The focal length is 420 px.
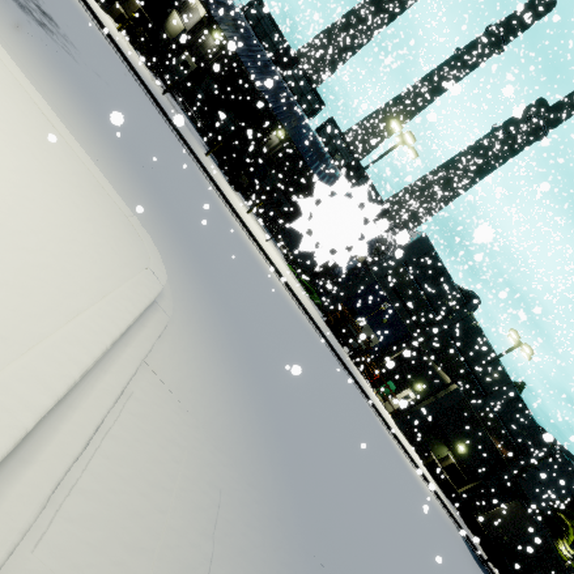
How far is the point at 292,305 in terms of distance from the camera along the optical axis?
2039 centimetres

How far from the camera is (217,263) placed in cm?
1105

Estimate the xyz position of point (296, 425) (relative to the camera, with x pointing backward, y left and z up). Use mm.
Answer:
(-8190, -166, -2805)

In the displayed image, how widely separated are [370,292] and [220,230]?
76.0 feet

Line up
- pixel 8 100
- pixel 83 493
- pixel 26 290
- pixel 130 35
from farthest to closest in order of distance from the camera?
pixel 130 35 > pixel 8 100 > pixel 26 290 > pixel 83 493

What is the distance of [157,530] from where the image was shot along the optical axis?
2.97m

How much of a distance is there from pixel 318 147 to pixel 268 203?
6.60 metres

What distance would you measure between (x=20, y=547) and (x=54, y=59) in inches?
394

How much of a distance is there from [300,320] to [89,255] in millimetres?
15484

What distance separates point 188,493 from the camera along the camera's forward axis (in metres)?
3.61

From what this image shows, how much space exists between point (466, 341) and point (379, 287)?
9.26 m

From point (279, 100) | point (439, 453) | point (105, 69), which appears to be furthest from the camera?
point (279, 100)

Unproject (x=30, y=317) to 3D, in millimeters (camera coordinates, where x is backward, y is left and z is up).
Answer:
(-2835, 1833, -218)

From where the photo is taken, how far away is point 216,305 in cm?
842

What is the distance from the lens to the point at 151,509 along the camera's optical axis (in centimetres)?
305

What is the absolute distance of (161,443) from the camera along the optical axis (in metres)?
3.73

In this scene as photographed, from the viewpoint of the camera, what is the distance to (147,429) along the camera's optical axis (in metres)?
3.68

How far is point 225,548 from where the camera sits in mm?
3591

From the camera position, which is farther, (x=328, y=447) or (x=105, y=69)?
(x=105, y=69)

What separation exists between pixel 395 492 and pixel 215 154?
92.3 feet

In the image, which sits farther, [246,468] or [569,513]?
[569,513]

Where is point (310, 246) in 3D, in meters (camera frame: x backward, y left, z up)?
(-0.87, -0.04, 0.08)

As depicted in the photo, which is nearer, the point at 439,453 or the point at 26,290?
the point at 26,290
